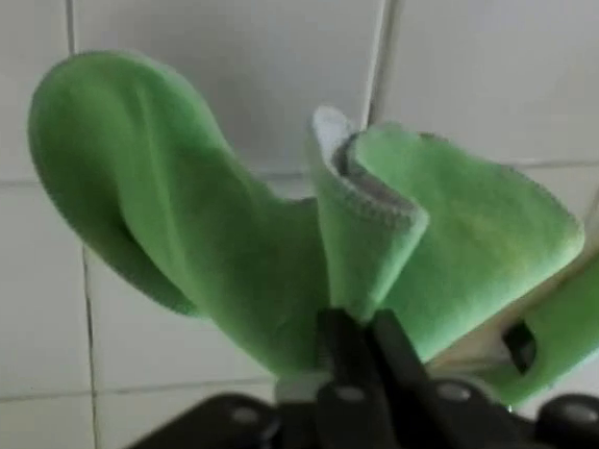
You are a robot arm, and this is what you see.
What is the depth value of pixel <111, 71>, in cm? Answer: About 18.6 centimeters
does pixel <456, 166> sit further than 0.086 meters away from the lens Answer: Yes
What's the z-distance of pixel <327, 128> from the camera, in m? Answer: About 0.178 meters
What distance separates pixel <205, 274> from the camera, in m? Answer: About 0.176 meters
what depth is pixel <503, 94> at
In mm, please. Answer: About 310 millimeters
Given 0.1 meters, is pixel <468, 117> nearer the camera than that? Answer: No
